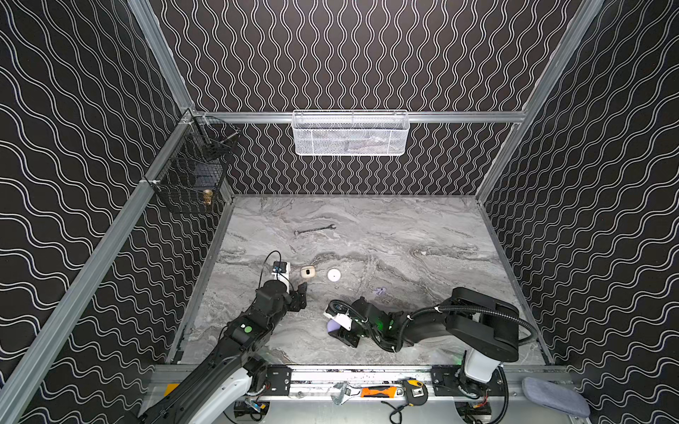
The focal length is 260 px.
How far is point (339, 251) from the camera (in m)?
1.043
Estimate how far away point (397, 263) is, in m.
1.012
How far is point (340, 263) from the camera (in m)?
1.008
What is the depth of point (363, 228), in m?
1.118
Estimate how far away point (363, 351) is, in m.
0.817
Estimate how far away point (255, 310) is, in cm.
61.8
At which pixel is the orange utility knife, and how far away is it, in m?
(392, 392), 0.735 m
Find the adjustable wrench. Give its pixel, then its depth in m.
(338, 392), 0.738 m
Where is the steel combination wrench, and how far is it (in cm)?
(330, 225), 111.8 cm
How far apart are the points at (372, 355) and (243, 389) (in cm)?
37.6
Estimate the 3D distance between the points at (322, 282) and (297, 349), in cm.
23.6
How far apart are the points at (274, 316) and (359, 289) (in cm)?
37.0
